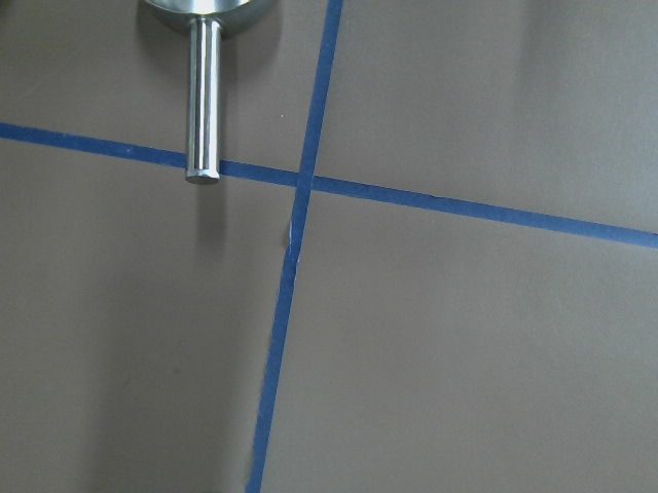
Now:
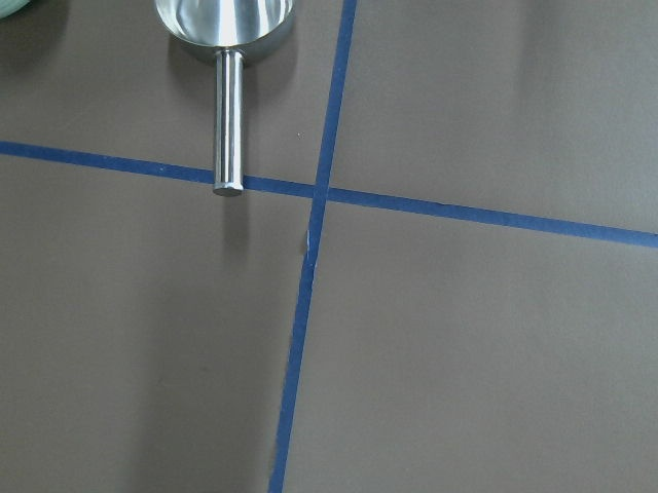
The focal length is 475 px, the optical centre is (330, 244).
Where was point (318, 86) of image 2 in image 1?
[304, 63]
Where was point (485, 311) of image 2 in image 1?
[477, 312]
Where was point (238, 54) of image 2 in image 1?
[215, 24]
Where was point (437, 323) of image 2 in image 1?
[426, 323]
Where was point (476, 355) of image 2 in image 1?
[466, 358]
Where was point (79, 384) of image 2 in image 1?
[36, 386]
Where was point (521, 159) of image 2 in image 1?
[520, 151]
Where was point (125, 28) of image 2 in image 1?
out of view
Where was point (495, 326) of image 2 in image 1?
[487, 327]
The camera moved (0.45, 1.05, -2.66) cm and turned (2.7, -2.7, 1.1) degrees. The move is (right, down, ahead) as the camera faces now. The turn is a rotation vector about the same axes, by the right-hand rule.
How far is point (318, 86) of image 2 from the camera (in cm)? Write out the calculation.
Match in image 1: (304, 63)
Lens distortion: small
Corrected for the turn = (304, 63) rotated by (-2.7, 2.7, -1.1) degrees = (323, 89)
Disparity in x = 323 - 318 = 5 px, too small to triangulate
Depth by eye: about 35.4 cm
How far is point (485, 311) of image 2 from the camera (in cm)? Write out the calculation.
Match in image 1: (477, 312)
Lens distortion: small
Corrected for the turn = (477, 312) rotated by (-2.7, 2.7, -1.1) degrees = (505, 333)
Disparity in y = 333 - 311 = 22 px
Pixels from centre = 333 - 244 = 89 px
Depth = (focal length * move down - pixels from centre * move ahead) / disparity = (475 * 1.05 - 89 * (-2.66)) / 22 = (498.75 - (-236.74)) / 22 = 735.49 / 22 = 33.4 cm
